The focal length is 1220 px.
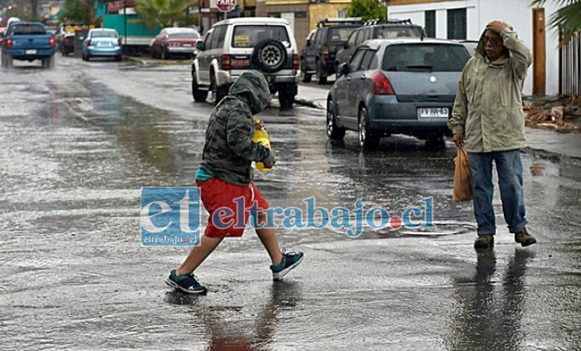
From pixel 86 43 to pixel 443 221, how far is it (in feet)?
158

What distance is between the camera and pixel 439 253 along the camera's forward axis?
29.8ft

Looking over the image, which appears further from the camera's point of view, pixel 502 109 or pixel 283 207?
pixel 283 207

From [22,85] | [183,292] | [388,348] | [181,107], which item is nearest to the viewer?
[388,348]

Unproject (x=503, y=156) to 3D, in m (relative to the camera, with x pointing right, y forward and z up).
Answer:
(1.61, 9.22, 0.14)

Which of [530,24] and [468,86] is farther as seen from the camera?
[530,24]

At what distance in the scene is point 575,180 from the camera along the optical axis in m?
13.4

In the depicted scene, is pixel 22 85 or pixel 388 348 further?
pixel 22 85

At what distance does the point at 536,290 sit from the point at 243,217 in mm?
1917

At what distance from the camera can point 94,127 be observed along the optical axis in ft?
69.2

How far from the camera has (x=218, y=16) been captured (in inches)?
2542

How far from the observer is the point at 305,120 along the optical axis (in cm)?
2272

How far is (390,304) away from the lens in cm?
736

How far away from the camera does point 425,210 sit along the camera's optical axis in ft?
37.1

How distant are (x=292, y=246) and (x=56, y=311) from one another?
8.62ft

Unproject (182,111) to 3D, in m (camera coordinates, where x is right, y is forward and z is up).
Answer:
(-2.20, 24.83, 1.30)

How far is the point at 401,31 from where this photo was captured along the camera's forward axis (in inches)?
1144

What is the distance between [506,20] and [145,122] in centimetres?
1088

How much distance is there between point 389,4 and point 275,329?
32.6m

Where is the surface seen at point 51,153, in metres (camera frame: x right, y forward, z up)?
(-3.30, 16.81, 0.31)

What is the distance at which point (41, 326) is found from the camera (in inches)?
270

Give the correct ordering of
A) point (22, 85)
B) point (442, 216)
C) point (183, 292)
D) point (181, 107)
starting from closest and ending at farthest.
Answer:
point (183, 292), point (442, 216), point (181, 107), point (22, 85)

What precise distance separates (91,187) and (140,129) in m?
7.28
